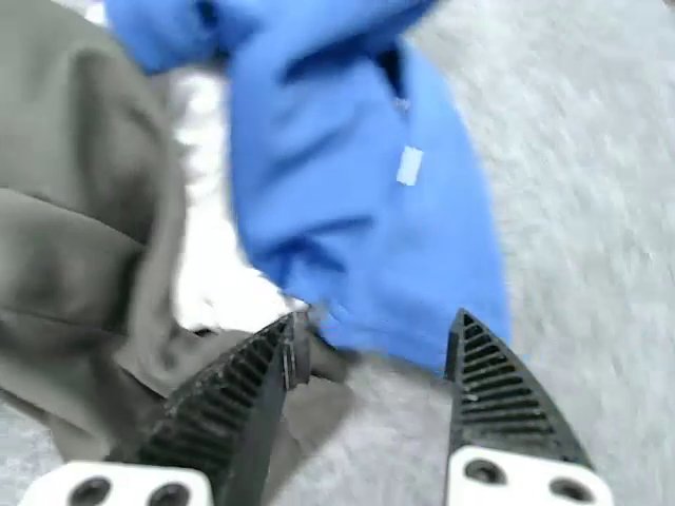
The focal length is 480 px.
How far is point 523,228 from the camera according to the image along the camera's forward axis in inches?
9.53

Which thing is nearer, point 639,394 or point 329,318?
point 329,318

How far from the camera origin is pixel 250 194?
0.214 metres

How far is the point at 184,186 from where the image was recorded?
0.724ft

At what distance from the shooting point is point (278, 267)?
0.221m

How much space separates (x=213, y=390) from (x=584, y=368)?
0.223 metres

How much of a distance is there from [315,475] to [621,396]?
0.548 feet

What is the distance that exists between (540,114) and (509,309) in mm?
99

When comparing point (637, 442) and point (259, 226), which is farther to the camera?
point (637, 442)

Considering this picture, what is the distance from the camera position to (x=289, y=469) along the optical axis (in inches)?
8.58

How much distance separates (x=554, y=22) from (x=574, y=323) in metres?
0.153

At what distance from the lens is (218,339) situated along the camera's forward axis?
0.216 meters

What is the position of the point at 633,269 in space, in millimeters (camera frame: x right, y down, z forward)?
(164, 12, 256)

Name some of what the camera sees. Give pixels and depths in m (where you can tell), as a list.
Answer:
- blue shirt (348, 179): 0.216 m
- grey shirt (73, 242)

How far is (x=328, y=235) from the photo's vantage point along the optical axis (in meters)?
0.214

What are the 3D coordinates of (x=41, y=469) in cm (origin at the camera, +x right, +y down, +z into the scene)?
(-12.8, 10.1, 21.7)

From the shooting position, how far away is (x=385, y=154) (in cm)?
22.0
